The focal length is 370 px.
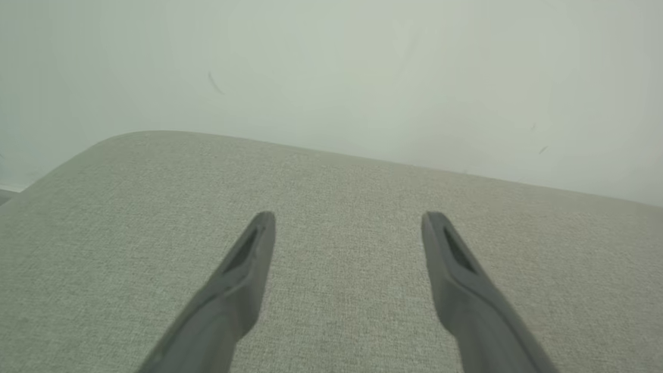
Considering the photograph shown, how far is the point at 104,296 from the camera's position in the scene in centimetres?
24.0

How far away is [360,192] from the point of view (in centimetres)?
37.4

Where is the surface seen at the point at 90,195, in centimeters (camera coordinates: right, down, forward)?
(-21.7, 0.8, 33.4)

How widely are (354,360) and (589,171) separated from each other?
607mm

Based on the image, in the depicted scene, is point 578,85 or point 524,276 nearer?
point 524,276

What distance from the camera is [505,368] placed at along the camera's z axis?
60 mm

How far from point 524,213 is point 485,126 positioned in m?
0.254

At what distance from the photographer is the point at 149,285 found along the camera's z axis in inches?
9.81

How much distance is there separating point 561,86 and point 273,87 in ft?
1.485

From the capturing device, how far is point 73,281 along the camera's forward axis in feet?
0.816

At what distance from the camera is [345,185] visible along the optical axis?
383mm

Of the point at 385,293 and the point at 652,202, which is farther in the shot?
the point at 652,202

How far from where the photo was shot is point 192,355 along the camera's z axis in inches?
2.61

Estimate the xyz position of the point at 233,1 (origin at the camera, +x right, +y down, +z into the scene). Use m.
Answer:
(-0.144, -0.271, 0.537)

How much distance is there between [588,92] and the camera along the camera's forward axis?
55.7 cm

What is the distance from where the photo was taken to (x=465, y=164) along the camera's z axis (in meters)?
0.631

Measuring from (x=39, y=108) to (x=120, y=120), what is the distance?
5.88 inches

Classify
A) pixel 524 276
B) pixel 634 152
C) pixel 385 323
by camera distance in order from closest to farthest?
pixel 385 323
pixel 524 276
pixel 634 152

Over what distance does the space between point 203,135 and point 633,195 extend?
2.398 ft

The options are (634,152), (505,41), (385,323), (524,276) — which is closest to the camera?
(385,323)

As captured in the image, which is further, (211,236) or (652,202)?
(652,202)

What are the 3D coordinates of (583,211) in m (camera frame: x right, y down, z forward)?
(0.290, 0.029, 0.412)

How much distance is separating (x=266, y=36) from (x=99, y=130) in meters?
0.349
